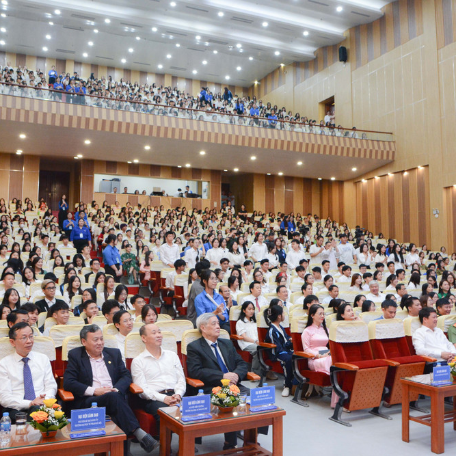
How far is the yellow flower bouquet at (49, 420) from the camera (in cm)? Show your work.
Opposite edges: (35, 429), (60, 405)
Physical size ≈ 17.2 cm
Apparent size = √((60 - 35)² + (429 - 405)²) = 35 px
Focal length ≈ 500 px
Distance from the camera = focal length × physical size / apparent size = 500 × 17.2 / 35 = 245.7 cm
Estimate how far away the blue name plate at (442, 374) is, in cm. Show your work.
Opposite edges: (440, 365), (440, 385)
Physical size ≈ 14.6 cm
Apparent size = 385 - 365 = 20 px
Distance from the camera = focal length × physical size / apparent size = 500 × 14.6 / 20 = 365.0 cm
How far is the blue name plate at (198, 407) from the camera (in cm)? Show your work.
Opposite edges: (180, 407), (210, 407)
Physical size ≈ 17.0 cm
Apparent size = 210 - 180 = 30 px
Distance from the camera = focal length × physical size / apparent size = 500 × 17.0 / 30 = 283.3 cm
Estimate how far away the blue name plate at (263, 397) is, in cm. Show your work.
Opposite edges: (250, 399), (275, 399)
Physical size ≈ 15.0 cm
Apparent size = 275 - 250 = 25 px
Distance from the camera = focal length × physical size / apparent size = 500 × 15.0 / 25 = 300.0 cm
